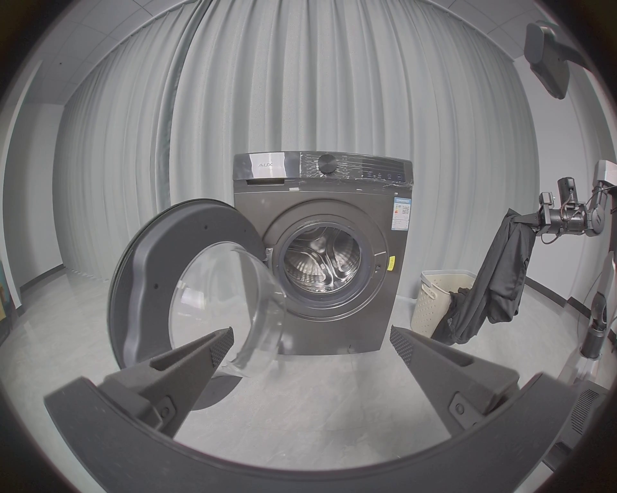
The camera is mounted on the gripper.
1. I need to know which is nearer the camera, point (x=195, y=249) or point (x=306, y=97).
Point (x=195, y=249).
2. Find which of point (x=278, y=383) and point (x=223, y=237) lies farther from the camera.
Point (x=278, y=383).
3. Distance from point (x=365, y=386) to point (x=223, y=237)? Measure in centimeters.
74.9 cm.
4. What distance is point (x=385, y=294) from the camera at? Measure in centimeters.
59.8 cm.
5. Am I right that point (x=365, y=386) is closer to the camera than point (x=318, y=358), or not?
Yes.
